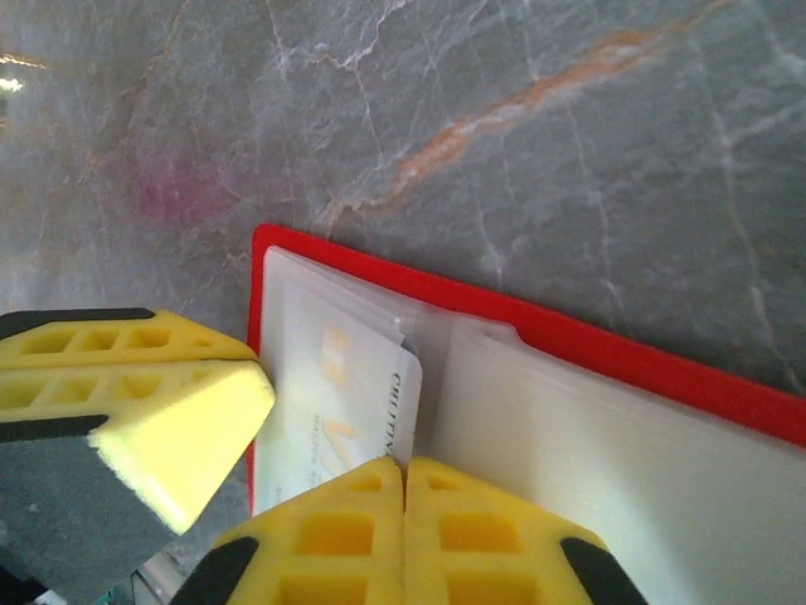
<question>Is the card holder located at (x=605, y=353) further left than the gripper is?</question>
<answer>No.</answer>
